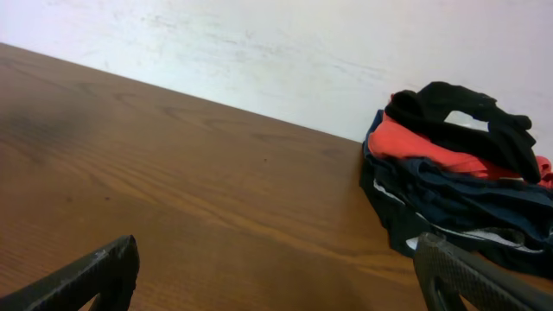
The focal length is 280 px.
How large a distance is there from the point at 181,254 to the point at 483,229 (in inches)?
14.36

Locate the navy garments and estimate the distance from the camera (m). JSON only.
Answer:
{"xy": [449, 203], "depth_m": 0.339}

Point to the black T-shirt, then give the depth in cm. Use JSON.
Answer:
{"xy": [457, 109], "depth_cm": 38.9}

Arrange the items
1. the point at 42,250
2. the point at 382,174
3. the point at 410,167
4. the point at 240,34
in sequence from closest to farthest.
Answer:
the point at 42,250
the point at 410,167
the point at 382,174
the point at 240,34

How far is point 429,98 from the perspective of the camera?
0.419 meters

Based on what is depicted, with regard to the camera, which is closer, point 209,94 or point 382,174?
point 382,174

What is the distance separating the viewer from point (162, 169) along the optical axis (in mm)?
397

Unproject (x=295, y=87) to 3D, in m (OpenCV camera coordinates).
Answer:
(0.047, -0.141, 0.593)

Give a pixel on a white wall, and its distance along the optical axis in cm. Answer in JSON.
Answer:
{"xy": [301, 60], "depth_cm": 56.6}

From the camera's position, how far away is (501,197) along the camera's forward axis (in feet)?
1.032

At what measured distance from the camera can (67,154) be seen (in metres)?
0.384

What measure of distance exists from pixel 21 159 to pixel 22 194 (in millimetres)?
75

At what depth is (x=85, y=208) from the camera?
311 millimetres

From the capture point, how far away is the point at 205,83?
0.637 meters

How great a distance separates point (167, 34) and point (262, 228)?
493mm

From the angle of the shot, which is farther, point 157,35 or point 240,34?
point 157,35

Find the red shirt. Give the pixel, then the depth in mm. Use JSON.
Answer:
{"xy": [424, 148], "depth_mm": 373}

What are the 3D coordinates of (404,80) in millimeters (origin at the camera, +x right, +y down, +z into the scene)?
(253, -142, 538)

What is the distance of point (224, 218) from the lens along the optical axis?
1.118ft

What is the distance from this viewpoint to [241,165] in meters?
0.445

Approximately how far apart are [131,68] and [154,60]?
6.9 cm
